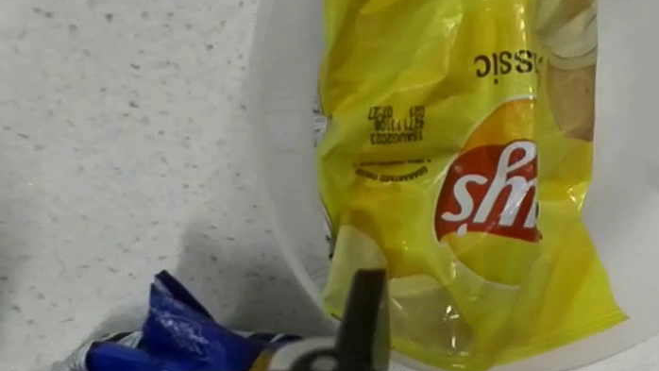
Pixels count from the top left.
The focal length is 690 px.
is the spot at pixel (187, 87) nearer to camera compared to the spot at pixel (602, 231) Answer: yes
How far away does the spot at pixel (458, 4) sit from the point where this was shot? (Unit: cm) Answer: approx. 21.2cm
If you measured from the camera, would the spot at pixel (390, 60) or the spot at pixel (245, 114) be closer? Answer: the spot at pixel (390, 60)
